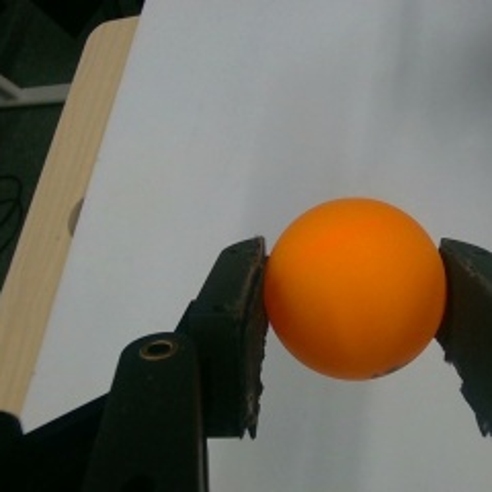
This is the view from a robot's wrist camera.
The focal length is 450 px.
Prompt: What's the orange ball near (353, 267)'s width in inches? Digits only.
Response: 1.3

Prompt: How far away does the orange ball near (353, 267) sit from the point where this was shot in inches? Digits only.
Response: 2.9

